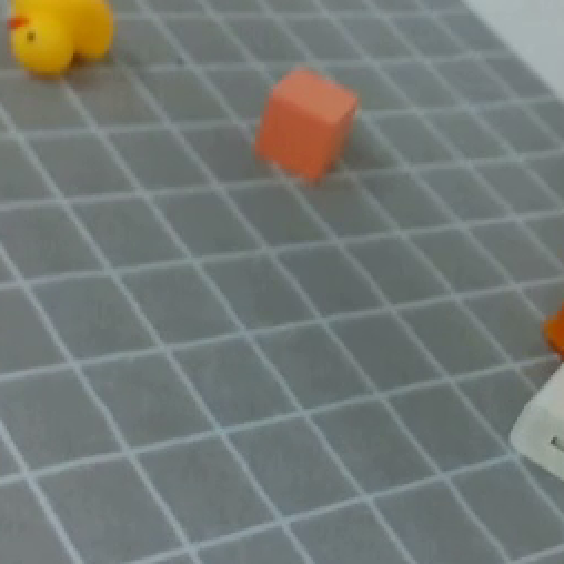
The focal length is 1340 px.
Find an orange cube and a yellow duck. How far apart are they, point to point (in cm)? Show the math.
Orange cube: pixel (309, 116), depth ≈ 65.6 cm
Yellow duck: pixel (63, 21), depth ≈ 64.7 cm
Offset across the image ≈ 12.4 cm
Depth offset = 65.6 - 64.7 = 0.9 cm
Total distance = sqrt(offset across the image^2 + depth offset^2) = sqrt(12.4^2 + 0.9^2) = 12.4 cm
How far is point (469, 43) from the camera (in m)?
0.803
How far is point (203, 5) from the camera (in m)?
0.733
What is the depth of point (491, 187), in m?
0.703
